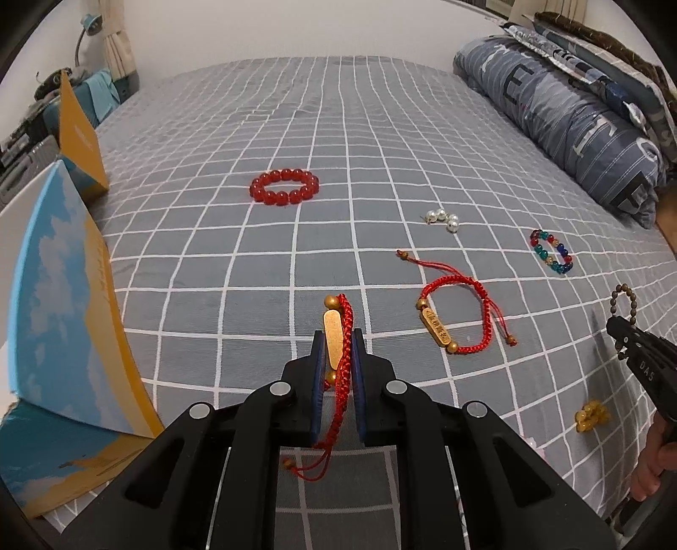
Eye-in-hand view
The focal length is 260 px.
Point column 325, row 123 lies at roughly 16 in from the camera.
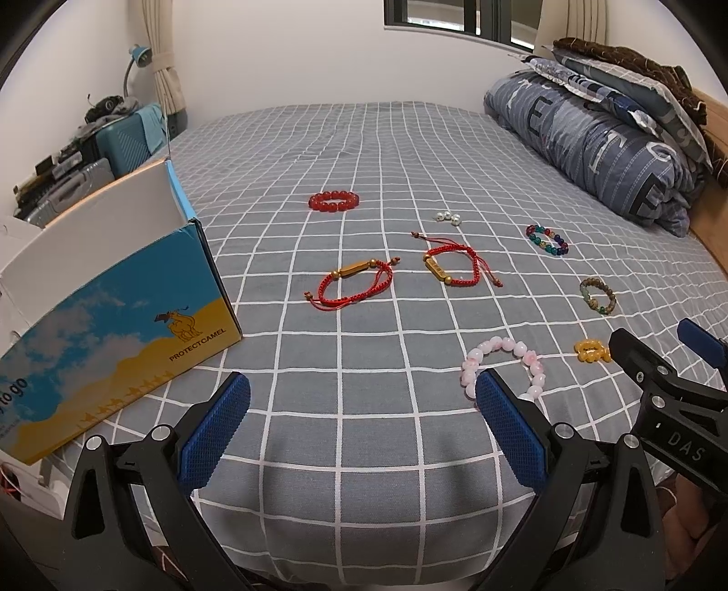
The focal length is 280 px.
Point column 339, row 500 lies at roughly 5 in from the camera.
